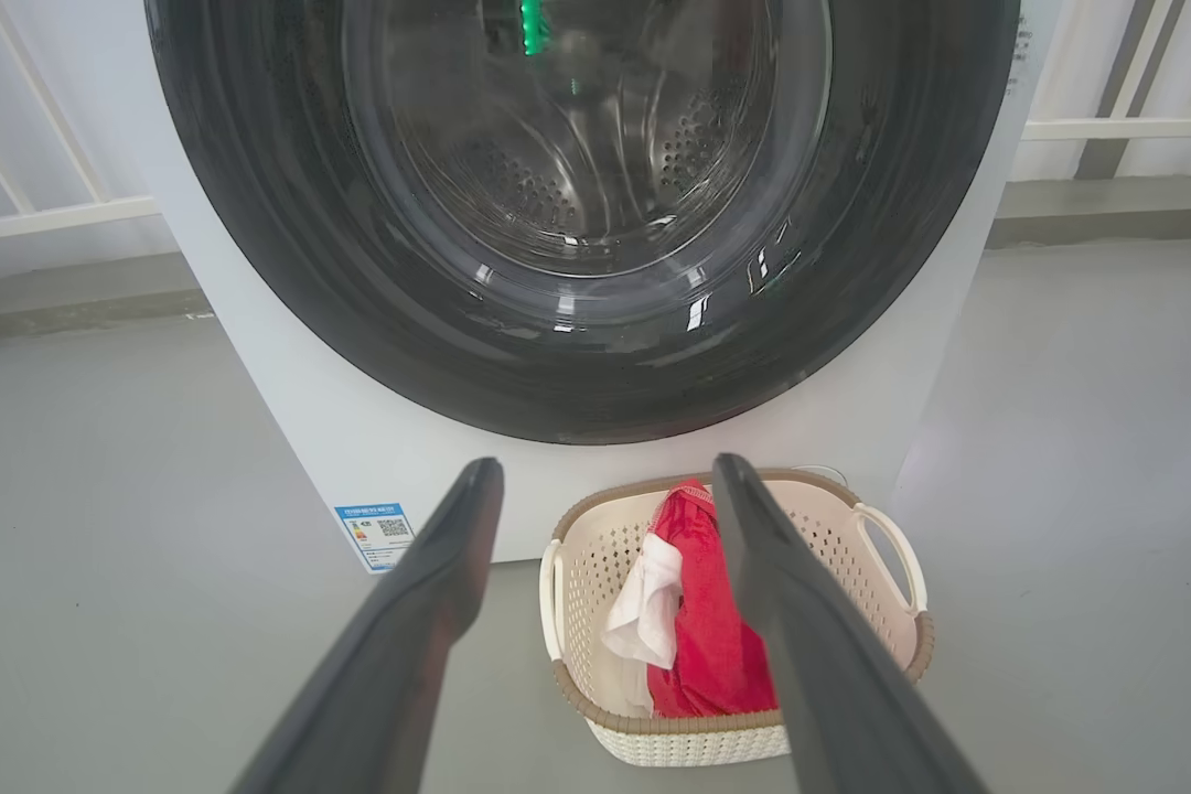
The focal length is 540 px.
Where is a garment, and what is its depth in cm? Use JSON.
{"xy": [637, 635], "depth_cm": 44.2}
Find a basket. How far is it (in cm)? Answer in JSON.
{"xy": [593, 547], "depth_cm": 52.3}
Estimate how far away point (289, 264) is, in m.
0.356
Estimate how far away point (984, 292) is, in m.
1.052
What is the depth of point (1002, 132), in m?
0.356
